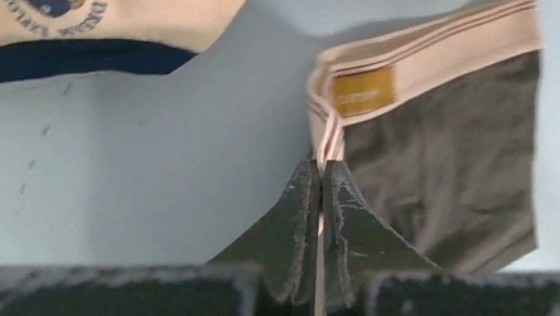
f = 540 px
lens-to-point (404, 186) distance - 32.7 cm
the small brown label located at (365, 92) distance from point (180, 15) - 13.4 cm
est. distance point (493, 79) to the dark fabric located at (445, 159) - 6.2 cm
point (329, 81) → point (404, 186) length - 8.8 cm
